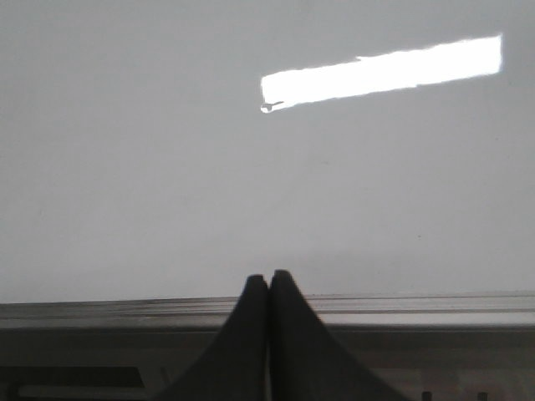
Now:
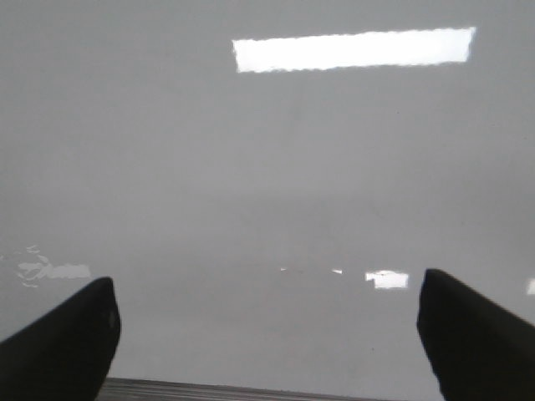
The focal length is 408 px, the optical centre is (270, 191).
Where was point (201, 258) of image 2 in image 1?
[216, 160]
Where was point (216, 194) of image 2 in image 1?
[228, 92]
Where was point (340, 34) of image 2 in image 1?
out of view
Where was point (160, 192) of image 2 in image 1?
[170, 99]
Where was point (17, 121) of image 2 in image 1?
[32, 53]
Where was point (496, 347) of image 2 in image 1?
on the gripper
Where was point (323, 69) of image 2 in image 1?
out of view
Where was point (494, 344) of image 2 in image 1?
on the gripper
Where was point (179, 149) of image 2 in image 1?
[187, 54]
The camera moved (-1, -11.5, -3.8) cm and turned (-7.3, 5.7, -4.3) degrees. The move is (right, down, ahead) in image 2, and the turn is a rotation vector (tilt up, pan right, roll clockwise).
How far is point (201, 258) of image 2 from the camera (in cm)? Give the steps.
In image 1: (216, 160)
Lens distortion: small
With the camera's turn undone = (216, 160) rotated by (7.3, -5.7, 4.3) degrees = (177, 100)
Shift in y = 100 − 258 = -158 px
Pixels from centre = 100 − 191 = -91 px
Depth = (focal length × move down − pixels from centre × move ahead) ÷ shift = (408 × (-11.5) − (-91) × (-3.8)) ÷ (-158) = (-4692 − 345.8) ÷ (-158) = -5037.8 ÷ (-158) = 31.9 cm
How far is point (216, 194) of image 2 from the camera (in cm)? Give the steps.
In image 1: (228, 92)
Lens distortion: small
With the camera's turn undone = (228, 92) rotated by (7.3, -5.7, 4.3) degrees = (194, 28)
Shift in y = 28 − 194 = -166 px
Pixels from centre = 28 − 191 = -163 px
Depth = (focal length × move down − pixels from centre × move ahead) ÷ shift = (408 × (-11.5) − (-163) × (-3.8)) ÷ (-166) = (-4692 − 619.4) ÷ (-166) = -5311.4 ÷ (-166) = 32.0 cm
